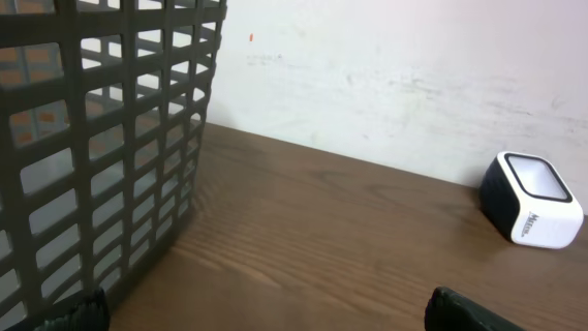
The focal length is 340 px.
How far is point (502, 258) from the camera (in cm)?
42.3
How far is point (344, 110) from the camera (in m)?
0.58
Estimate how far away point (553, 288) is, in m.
0.39
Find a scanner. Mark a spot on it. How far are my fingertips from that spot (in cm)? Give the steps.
Where the fingertips would meet: at (261, 306), depth ≈ 9.5 cm
Scanner: at (530, 202), depth ≈ 42.7 cm
Ahead = object depth - fingertip depth = 42.7 - 9.5 = 33.2 cm
Right of the fingertips ≈ 34.3 cm
Down from the fingertips ≈ -1.4 cm
Total distance = sqrt(ahead^2 + right^2 + down^2) = sqrt(33.2^2 + 34.3^2 + (-1.4)^2) = 47.8 cm
